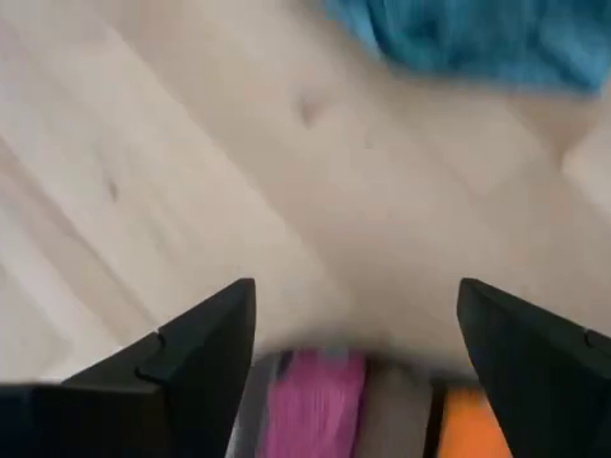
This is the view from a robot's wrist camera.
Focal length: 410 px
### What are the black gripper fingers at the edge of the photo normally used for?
They are used to grasp and hold objects.

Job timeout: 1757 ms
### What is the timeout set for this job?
1757 ms

### Tell me the distance from the viewpoint to the spot at (469,417). Report lengths in millimeters.
Approx. 213 mm

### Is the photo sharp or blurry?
The photo is blurry, with most of the scene out of focus.

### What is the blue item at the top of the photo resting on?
A light wooden surface

